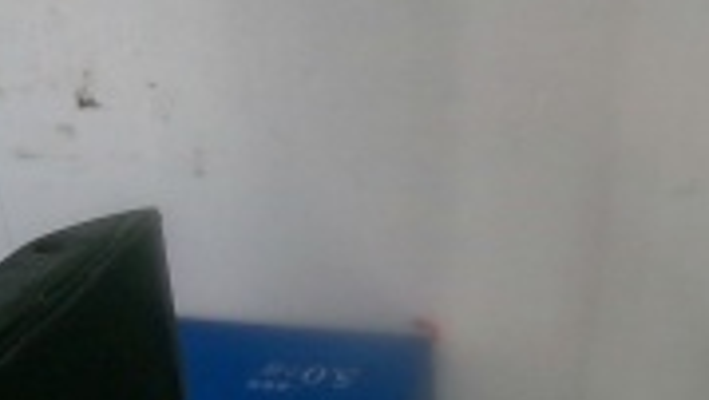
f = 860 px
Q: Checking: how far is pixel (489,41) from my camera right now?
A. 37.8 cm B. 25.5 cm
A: B
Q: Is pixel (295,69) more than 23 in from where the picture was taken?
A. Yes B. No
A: B
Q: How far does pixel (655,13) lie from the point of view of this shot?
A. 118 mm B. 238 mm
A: B
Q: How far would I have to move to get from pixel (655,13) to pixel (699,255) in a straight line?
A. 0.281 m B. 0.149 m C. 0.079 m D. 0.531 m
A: C
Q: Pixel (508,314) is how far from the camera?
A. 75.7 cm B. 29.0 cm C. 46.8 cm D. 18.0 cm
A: B
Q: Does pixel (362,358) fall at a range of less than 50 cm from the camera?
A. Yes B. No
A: A
